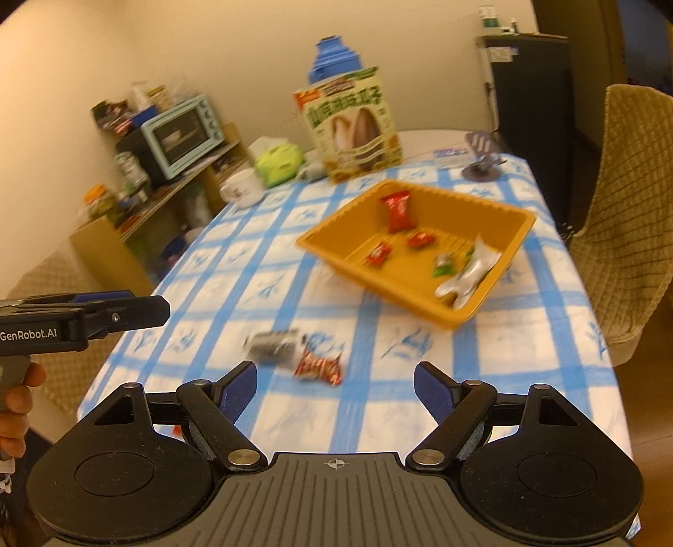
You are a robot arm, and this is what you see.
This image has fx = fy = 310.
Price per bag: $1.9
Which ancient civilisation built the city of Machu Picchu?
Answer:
The Inca built Machu Picchu.
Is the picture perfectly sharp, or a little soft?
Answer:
A little soft
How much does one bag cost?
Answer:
One bag costs $1.9.
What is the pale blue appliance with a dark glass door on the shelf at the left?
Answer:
It looks like a small countertop oven.
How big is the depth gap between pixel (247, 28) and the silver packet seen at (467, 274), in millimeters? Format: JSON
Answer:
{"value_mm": 657}
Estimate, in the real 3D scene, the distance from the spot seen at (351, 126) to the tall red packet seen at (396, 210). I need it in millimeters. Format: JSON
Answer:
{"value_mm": 289}
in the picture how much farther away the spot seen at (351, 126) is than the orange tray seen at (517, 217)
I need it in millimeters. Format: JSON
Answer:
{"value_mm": 275}
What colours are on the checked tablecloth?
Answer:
The tablecloth is blue and white.
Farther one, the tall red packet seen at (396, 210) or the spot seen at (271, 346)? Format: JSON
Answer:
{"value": "tall red packet"}
